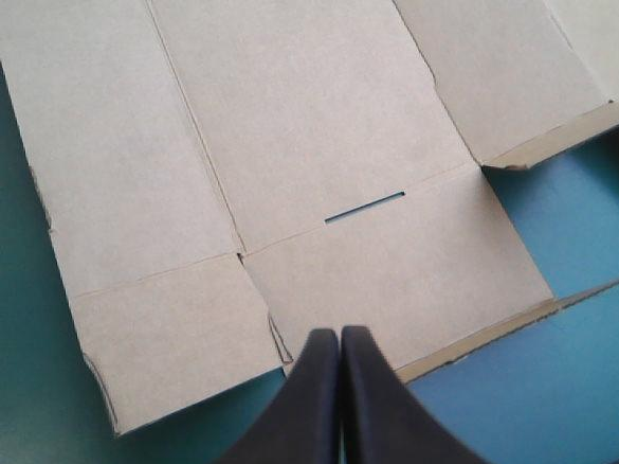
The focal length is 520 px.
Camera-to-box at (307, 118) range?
14 inches
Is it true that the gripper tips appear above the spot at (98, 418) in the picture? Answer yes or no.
yes
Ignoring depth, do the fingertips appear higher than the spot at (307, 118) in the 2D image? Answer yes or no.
no
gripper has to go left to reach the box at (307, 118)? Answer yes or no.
yes
